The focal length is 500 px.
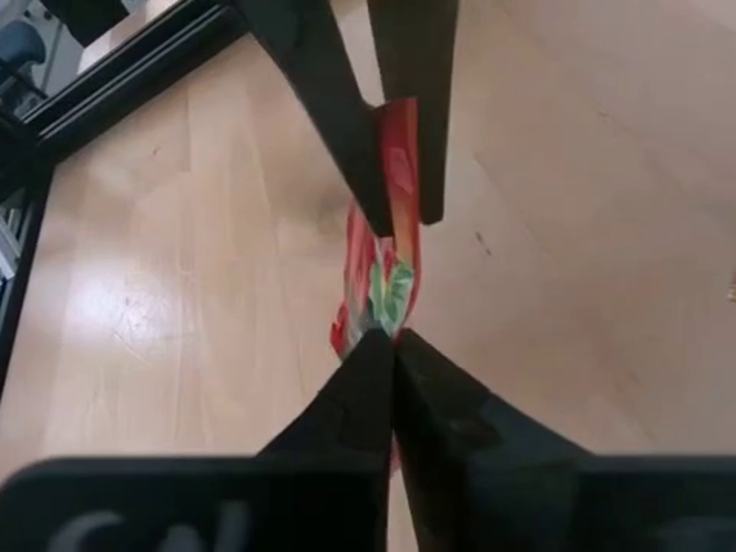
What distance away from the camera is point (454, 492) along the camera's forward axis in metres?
0.065

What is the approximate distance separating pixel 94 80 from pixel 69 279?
0.192 m

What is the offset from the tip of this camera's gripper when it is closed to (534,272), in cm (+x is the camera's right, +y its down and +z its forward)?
(5.0, -2.0, 5.6)

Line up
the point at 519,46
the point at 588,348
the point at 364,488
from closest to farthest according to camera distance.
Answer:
1. the point at 364,488
2. the point at 588,348
3. the point at 519,46

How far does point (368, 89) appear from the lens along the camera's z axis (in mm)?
253

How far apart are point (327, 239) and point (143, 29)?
0.289m

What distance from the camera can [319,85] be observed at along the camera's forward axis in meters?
0.092

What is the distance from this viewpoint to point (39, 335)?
279 mm

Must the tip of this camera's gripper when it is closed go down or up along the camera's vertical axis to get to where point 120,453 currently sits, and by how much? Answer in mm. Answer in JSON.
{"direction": "down", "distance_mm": 57}

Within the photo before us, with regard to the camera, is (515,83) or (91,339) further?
(91,339)

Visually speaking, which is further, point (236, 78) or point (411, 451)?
point (236, 78)

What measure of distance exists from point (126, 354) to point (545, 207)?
0.652ft

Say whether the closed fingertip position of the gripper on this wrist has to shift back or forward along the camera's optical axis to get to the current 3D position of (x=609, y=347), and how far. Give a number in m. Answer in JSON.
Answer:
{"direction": "forward", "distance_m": 0.035}

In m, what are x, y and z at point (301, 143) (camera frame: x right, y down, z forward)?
(-0.035, -0.069, 0.255)

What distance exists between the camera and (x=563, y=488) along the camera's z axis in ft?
0.134

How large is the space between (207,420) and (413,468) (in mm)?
133

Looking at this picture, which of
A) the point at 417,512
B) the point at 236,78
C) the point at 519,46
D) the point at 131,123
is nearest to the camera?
the point at 417,512

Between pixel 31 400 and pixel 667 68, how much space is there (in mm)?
325

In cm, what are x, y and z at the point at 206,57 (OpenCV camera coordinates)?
(-11.7, -15.8, 35.1)

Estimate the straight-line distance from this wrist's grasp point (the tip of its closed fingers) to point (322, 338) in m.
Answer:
0.083

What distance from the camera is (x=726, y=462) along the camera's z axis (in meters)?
0.038

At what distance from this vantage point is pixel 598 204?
6.61 inches

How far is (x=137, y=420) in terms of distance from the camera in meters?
0.210

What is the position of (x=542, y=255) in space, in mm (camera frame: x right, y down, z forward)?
(57, -7, 168)

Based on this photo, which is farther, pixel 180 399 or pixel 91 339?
pixel 91 339

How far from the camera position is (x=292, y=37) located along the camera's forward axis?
8.9cm

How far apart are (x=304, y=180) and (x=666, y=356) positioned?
6.54 inches
